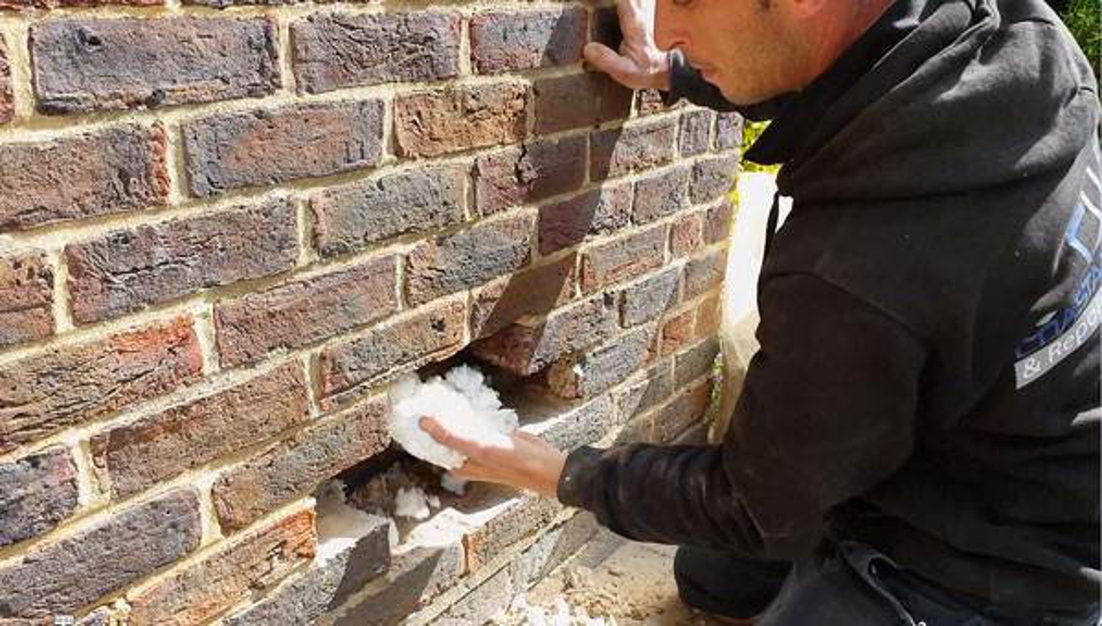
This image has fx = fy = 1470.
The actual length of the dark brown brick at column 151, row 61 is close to 19.5 cm.
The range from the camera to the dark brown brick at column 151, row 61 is 117.0 cm.
